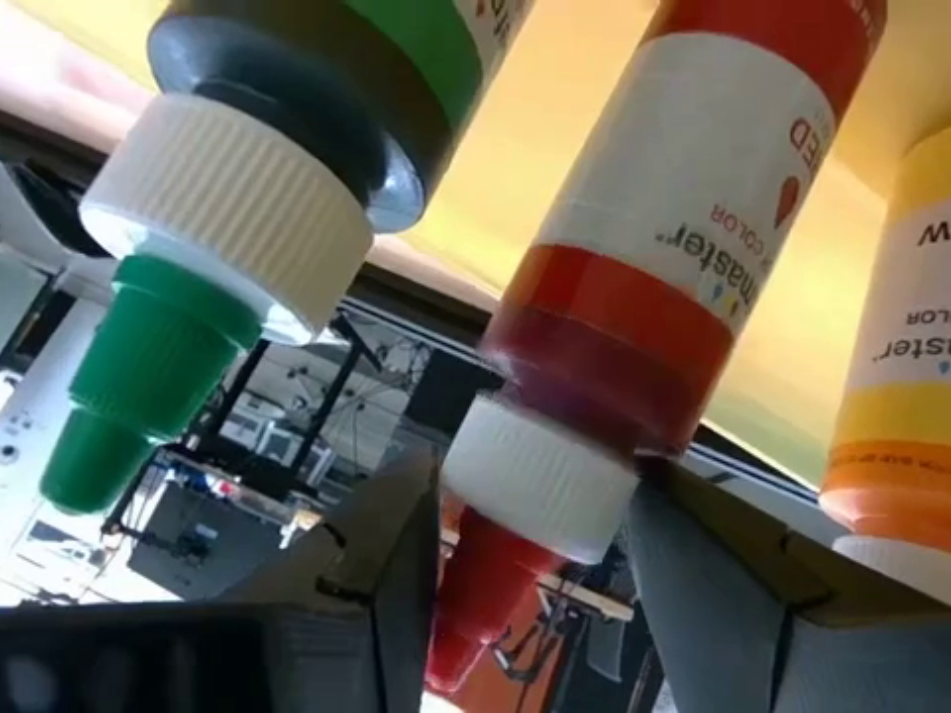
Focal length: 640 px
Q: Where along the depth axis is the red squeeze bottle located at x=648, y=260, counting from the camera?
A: about 86 mm
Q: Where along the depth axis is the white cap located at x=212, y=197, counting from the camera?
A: about 57 mm
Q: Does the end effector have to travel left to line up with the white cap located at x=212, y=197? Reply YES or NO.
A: YES
